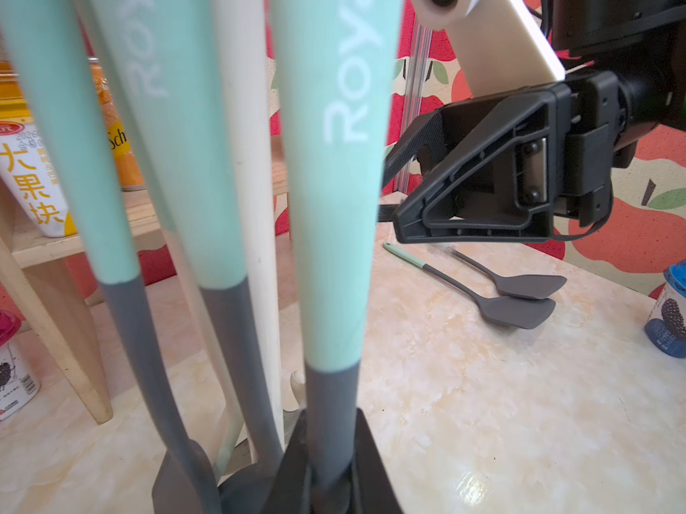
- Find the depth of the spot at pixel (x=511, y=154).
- approx. 5.0 inches
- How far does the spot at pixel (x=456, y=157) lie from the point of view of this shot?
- approx. 5.0 inches
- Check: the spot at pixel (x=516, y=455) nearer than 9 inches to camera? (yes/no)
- no
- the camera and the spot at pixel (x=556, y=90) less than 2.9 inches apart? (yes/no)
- no
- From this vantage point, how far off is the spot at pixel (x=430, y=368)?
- approx. 16.1 inches
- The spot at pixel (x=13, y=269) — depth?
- approx. 8.7 inches
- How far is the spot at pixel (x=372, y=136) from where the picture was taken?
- approx. 1.6 inches
